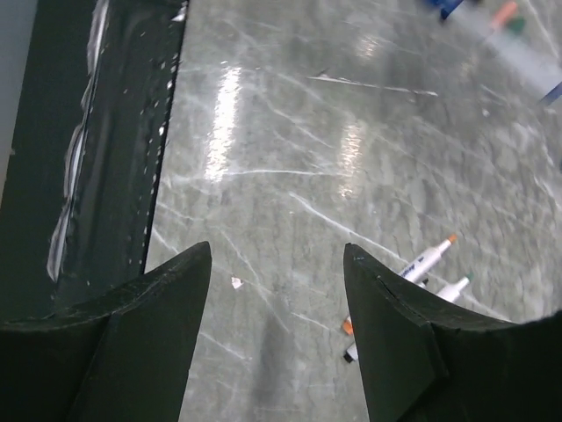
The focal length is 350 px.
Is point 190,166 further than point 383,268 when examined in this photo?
Yes

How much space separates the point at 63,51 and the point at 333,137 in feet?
0.748

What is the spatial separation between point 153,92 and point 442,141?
0.237 metres

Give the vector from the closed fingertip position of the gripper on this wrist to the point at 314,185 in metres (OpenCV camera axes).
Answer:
(0.027, -0.037, 0.126)

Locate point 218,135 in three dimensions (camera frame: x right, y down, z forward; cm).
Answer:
(-5.6, -5.9, 27.7)

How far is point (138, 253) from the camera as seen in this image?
0.879 ft

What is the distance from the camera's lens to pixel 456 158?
278 mm

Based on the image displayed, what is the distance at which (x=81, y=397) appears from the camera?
0.205ft

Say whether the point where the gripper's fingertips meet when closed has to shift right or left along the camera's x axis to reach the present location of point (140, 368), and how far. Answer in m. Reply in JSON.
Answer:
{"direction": "left", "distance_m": 0.029}

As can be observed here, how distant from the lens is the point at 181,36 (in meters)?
0.282

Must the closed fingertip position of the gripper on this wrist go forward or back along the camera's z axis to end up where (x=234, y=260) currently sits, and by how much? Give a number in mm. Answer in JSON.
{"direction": "forward", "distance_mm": 120}

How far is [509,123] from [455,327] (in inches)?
11.14

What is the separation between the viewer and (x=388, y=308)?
0.082 metres

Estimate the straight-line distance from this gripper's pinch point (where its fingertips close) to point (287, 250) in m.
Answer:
0.123

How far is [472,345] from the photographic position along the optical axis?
4.5cm

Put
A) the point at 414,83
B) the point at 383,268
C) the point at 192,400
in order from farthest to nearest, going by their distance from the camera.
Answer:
the point at 414,83 > the point at 192,400 > the point at 383,268

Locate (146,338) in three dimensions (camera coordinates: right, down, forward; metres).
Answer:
(-0.035, 0.031, 0.084)

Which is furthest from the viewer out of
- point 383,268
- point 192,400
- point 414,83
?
point 414,83

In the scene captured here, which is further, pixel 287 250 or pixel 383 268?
pixel 287 250

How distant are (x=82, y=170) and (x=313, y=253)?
7.58 inches

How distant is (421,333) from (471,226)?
24.6 cm

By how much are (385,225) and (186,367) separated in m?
0.197

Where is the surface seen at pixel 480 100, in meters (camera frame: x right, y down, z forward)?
(0.159, -0.089, 0.282)

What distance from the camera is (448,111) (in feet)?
0.921

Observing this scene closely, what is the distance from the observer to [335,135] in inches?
10.94

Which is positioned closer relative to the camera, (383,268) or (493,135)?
(383,268)

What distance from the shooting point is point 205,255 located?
0.138 metres
